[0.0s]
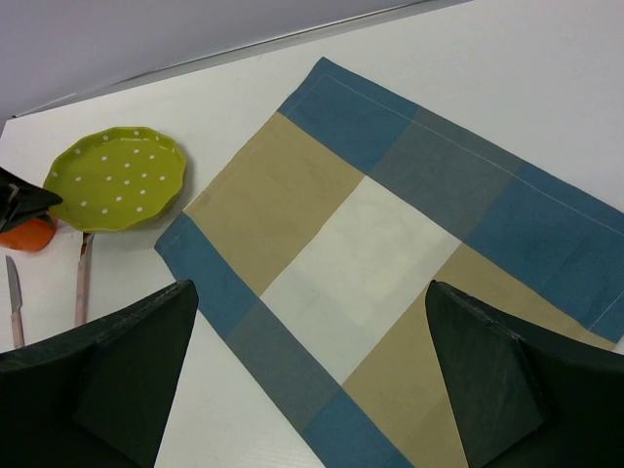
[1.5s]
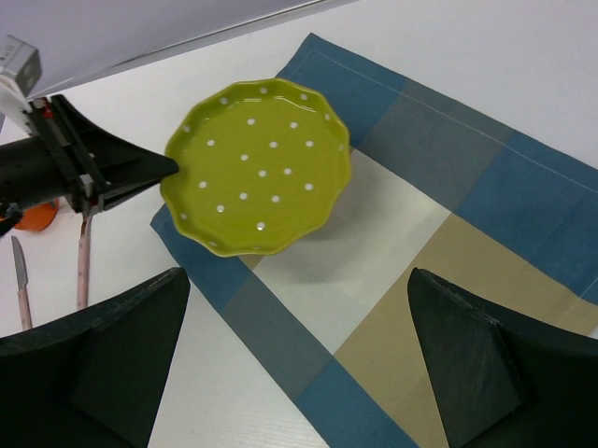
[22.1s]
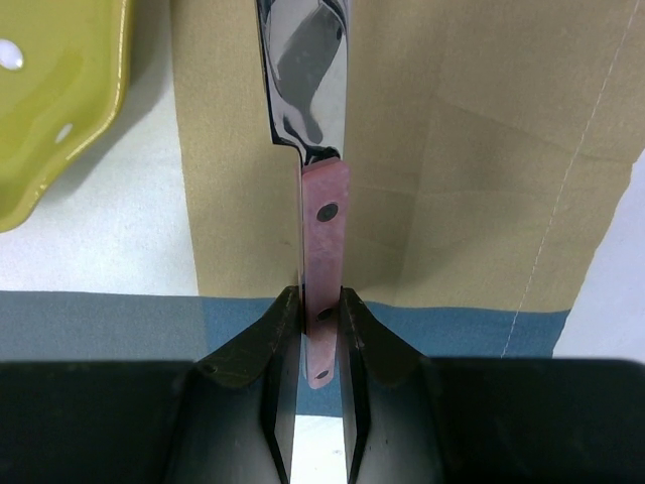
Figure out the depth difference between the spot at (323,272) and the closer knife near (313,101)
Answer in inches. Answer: roughly 1.2 inches
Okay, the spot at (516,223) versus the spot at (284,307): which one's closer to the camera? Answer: the spot at (284,307)
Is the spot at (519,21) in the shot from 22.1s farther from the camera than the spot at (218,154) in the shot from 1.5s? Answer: no
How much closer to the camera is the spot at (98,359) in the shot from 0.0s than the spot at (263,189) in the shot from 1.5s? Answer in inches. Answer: 11.3 inches
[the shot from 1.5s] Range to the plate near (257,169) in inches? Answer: roughly 14.8 inches
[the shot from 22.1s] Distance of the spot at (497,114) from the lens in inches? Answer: roughly 4.8 inches
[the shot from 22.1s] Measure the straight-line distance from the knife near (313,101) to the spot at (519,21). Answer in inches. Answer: roughly 2.7 inches
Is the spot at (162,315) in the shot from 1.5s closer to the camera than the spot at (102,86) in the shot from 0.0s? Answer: yes
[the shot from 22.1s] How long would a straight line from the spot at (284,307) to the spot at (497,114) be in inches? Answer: roughly 3.5 inches
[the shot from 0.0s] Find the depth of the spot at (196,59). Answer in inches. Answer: roughly 26.4 inches
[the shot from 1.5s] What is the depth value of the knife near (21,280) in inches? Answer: roughly 24.0 inches
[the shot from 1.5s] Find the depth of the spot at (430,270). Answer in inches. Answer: roughly 14.7 inches
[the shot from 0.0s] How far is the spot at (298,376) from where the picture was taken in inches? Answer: roughly 16.1 inches
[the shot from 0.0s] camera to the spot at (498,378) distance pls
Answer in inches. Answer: roughly 3.5 inches
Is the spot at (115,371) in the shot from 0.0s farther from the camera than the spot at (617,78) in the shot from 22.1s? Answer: no
